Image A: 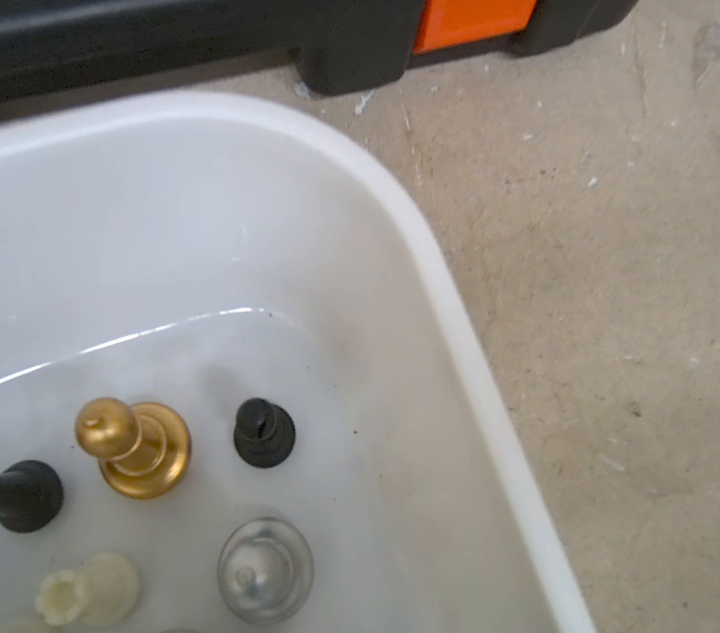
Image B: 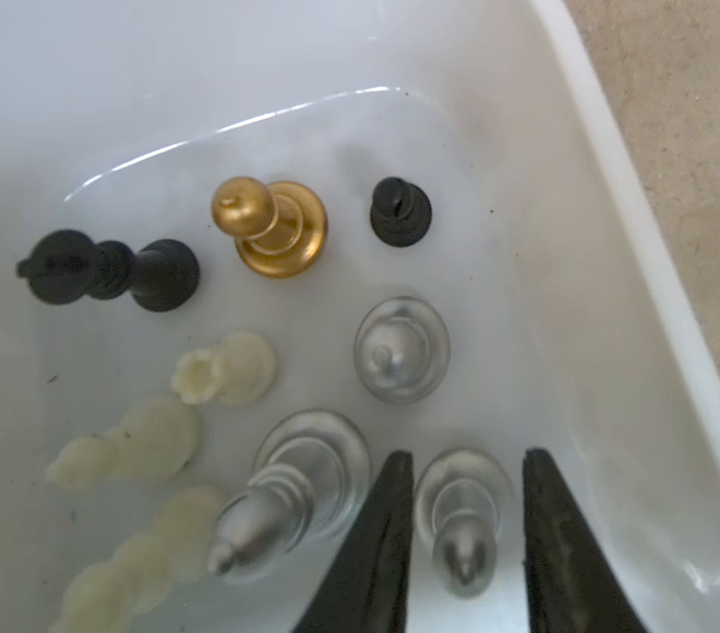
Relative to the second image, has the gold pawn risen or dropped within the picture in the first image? Dropped
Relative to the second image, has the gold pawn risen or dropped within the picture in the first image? Dropped
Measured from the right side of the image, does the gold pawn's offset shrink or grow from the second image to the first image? Grow
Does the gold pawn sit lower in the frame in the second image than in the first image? No
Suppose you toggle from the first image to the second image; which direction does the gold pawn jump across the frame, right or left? Right
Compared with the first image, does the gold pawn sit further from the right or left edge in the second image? Left
